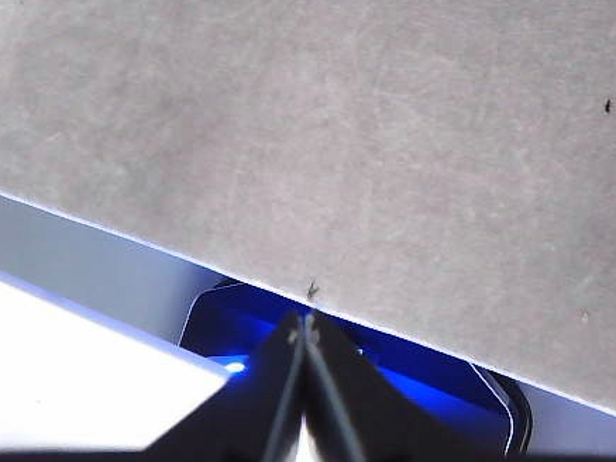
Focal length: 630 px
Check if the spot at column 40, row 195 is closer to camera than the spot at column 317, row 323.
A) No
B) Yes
A
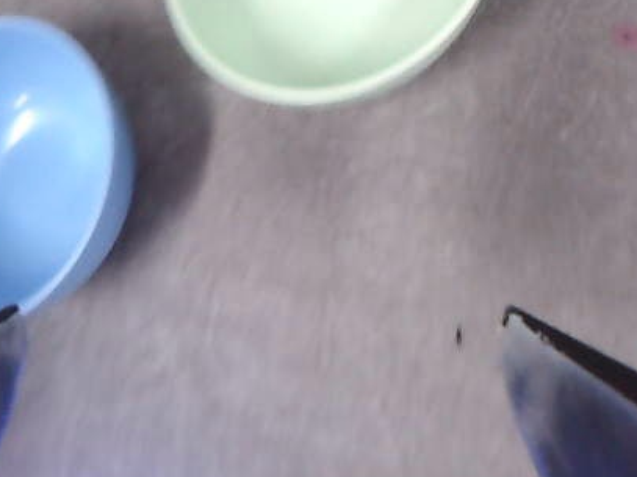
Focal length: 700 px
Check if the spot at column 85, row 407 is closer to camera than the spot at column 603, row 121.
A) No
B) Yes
A
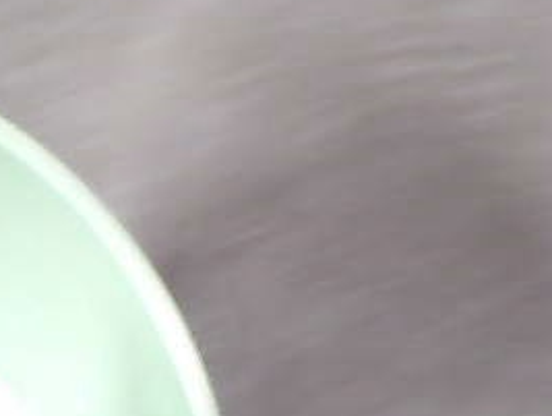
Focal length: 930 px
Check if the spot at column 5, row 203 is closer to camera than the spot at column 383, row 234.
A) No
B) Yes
B
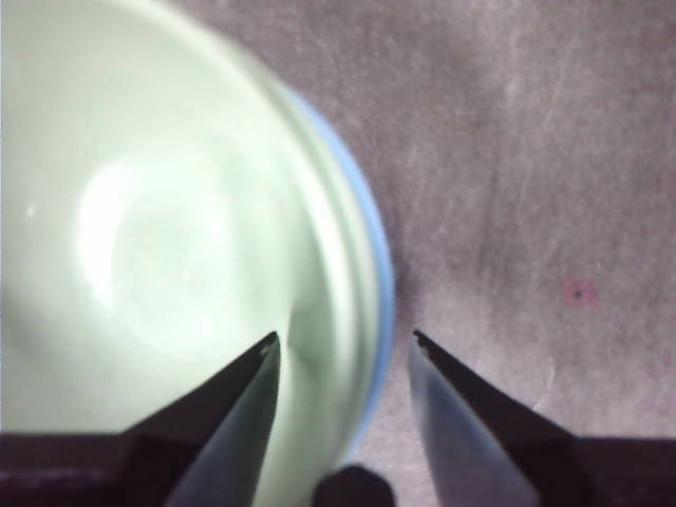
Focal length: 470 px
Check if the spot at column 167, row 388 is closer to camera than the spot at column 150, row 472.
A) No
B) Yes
A
